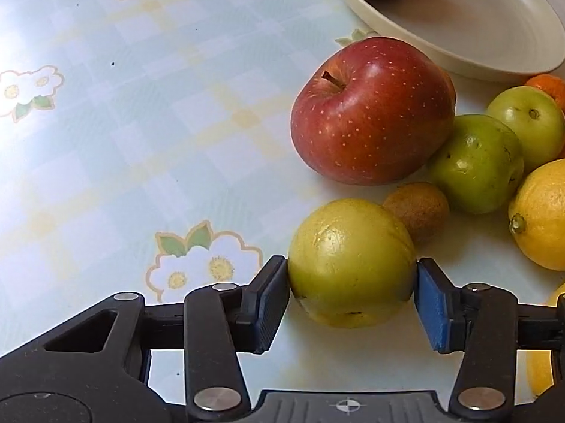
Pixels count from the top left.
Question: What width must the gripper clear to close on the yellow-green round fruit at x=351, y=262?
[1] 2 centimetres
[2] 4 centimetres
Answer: [2] 4 centimetres

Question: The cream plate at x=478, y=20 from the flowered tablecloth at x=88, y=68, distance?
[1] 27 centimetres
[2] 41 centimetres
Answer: [1] 27 centimetres

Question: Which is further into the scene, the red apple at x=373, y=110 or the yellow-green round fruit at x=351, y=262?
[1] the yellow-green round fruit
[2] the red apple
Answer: [2] the red apple

